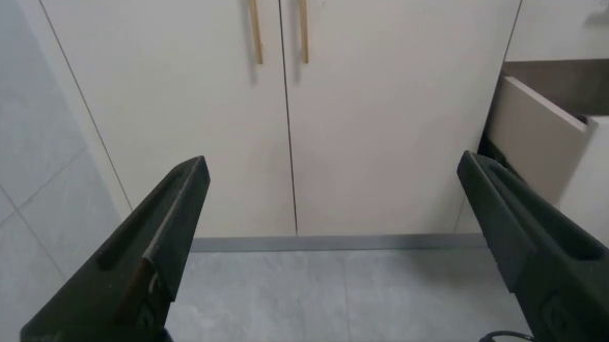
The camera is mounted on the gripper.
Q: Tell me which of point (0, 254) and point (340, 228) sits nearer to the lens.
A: Point (0, 254) is the nearer one.
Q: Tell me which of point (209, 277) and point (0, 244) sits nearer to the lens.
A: Point (0, 244) is the nearer one.
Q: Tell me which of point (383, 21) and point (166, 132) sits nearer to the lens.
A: Point (383, 21) is the nearer one.
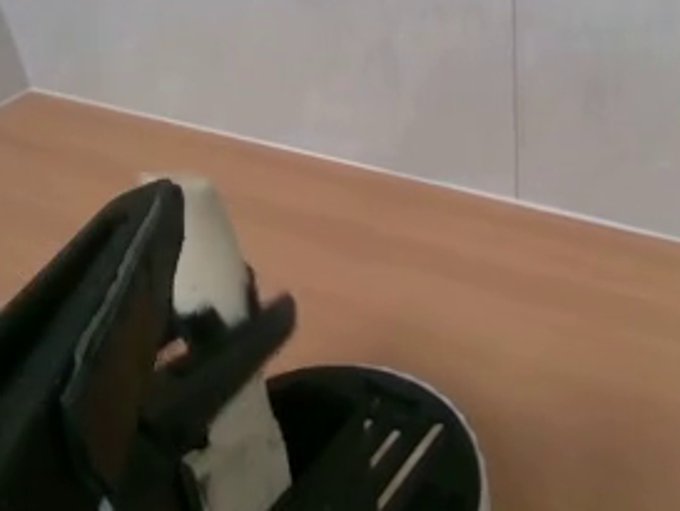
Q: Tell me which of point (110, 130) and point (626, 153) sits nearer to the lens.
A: Point (626, 153) is the nearer one.
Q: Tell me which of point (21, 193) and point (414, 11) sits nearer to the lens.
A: Point (414, 11) is the nearer one.
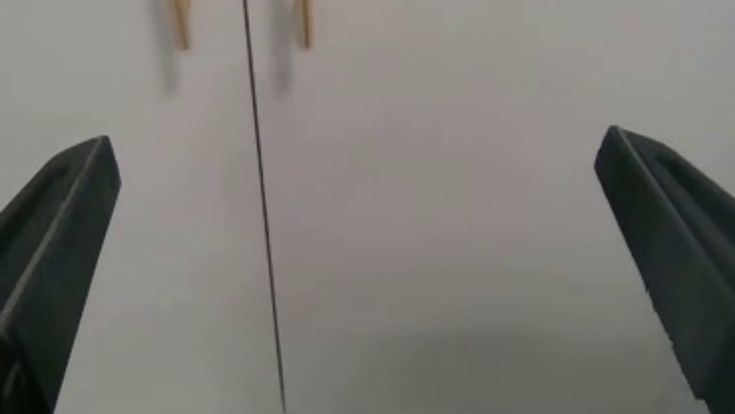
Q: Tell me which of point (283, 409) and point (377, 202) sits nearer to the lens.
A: Point (377, 202) is the nearer one.
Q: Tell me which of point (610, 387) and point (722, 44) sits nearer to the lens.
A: Point (722, 44) is the nearer one.
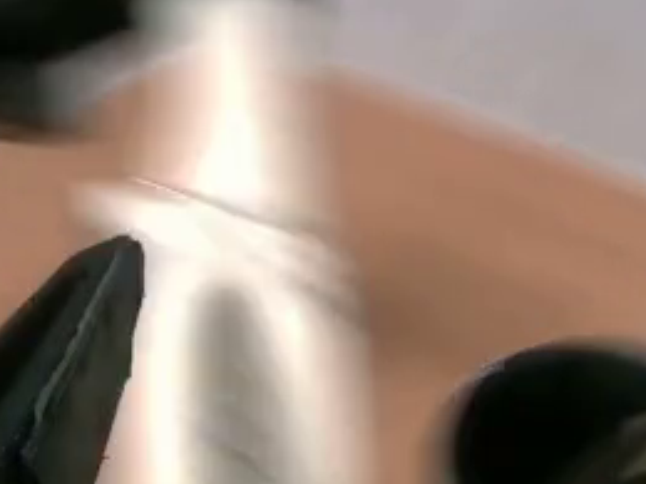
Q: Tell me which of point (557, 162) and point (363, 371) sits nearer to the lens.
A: Point (363, 371) is the nearer one.
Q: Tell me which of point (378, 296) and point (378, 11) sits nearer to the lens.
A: Point (378, 296) is the nearer one.
